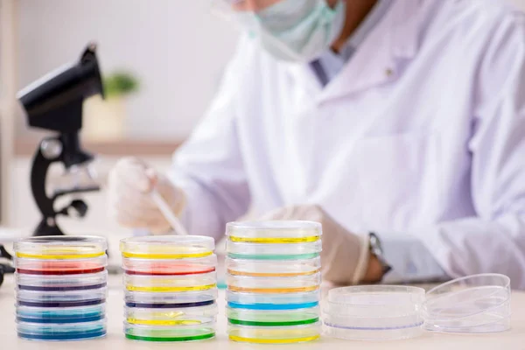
Any idea how far the blue petri dish at (61, 331) is from the empty petri dish at (374, 312)?
(A) 0.306 meters
(B) 0.621 meters
(A) 0.306 meters

Check the length of the blue petri dish at (61, 331).
(A) 0.047 meters
(B) 0.086 meters
(B) 0.086 meters

What is the true length of the empty petri dish at (374, 312), not its size in pixels?
(A) 0.039 meters
(B) 0.025 meters
(C) 0.095 meters
(D) 0.061 meters
(C) 0.095 meters

